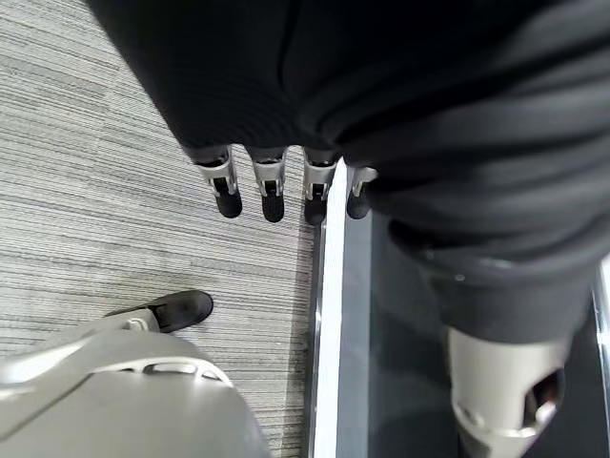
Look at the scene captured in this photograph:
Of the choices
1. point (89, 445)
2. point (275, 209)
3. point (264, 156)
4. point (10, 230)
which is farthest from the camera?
point (10, 230)

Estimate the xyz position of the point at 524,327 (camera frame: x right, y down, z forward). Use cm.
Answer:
(4.9, 1.8, 6.8)

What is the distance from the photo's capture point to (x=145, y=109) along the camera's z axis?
55.7 cm

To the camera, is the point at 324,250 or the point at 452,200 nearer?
the point at 452,200

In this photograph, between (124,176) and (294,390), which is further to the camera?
(294,390)

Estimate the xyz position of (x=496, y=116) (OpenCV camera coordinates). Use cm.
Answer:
(2.8, -2.0, 4.5)

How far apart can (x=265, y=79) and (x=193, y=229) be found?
0.550 metres

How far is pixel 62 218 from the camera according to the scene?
48.2 centimetres

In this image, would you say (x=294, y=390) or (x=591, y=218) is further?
(x=294, y=390)

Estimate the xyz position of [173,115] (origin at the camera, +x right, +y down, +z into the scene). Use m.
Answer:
(-0.036, -0.034, 0.078)

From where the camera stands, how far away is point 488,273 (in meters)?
0.060

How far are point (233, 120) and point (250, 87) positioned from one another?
1.4cm

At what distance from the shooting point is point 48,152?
48.4cm

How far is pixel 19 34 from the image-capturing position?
48.4 cm

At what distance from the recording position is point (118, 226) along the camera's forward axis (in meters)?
0.515

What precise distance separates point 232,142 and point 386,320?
538 millimetres

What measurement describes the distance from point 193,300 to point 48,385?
1.338 ft

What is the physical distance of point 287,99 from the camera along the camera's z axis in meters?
0.067

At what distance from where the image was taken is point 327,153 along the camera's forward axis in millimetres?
106

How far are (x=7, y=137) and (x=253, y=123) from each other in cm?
61.6

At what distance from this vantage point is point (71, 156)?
49.7 cm

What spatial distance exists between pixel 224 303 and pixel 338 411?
28.2 centimetres

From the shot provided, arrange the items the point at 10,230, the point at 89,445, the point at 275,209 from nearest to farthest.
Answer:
1. the point at 89,445
2. the point at 275,209
3. the point at 10,230
